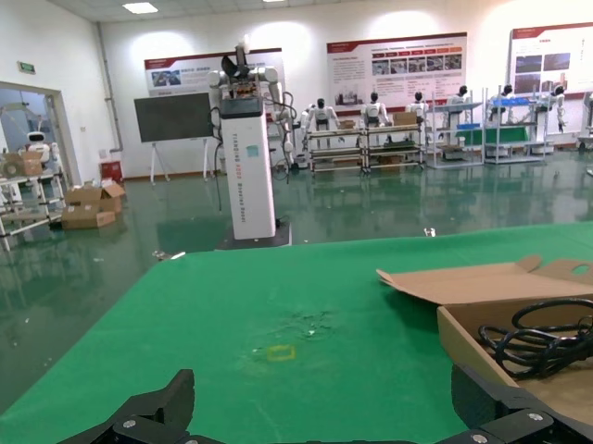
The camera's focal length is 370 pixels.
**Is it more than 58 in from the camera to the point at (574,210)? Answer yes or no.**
yes

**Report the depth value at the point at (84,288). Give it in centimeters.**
approximately 270.9 cm

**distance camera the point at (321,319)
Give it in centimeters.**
approximately 58.2 cm

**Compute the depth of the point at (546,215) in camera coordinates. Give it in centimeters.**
approximately 328.0 cm

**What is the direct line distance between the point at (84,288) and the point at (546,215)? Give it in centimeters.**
approximately 395.1 cm

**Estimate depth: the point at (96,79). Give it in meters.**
approximately 6.366 m

